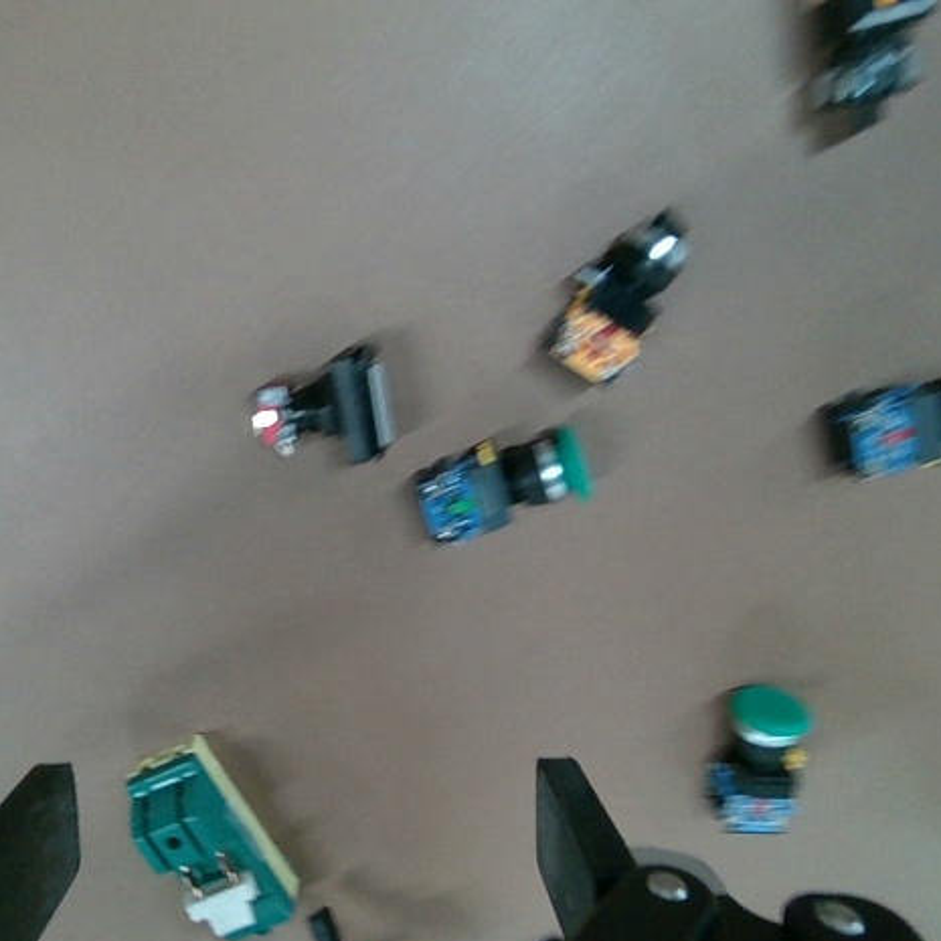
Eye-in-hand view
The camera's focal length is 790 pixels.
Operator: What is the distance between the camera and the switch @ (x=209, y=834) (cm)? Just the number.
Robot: 41.0
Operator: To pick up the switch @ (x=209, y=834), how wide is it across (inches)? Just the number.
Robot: 2.3
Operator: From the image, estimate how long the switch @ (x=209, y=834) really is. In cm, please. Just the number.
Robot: 12.3
